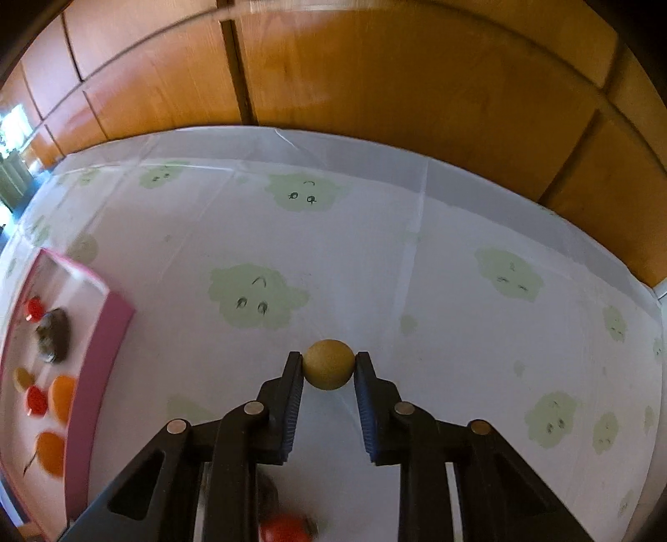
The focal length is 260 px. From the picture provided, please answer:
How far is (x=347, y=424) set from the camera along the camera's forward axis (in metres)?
0.13

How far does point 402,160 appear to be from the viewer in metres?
0.21

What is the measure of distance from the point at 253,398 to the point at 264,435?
6.9 centimetres

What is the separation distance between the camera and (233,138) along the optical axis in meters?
0.23

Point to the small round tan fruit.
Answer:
[329, 365]

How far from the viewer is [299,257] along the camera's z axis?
0.555 ft

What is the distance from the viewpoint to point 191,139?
0.24 m

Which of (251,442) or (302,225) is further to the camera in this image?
(302,225)

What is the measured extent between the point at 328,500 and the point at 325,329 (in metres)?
0.10

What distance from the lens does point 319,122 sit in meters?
0.24

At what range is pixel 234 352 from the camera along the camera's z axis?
0.14 meters

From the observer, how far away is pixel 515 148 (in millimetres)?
180

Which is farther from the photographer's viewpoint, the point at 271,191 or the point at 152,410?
the point at 271,191

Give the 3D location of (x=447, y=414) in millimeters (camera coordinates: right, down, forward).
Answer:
(69, 72, 126)

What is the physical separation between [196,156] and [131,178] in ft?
0.31

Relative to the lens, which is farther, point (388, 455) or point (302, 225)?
point (302, 225)

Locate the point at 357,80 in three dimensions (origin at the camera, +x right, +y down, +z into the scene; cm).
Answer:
(2.7, -20.6, 18.7)

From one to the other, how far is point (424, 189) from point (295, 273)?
0.434 ft
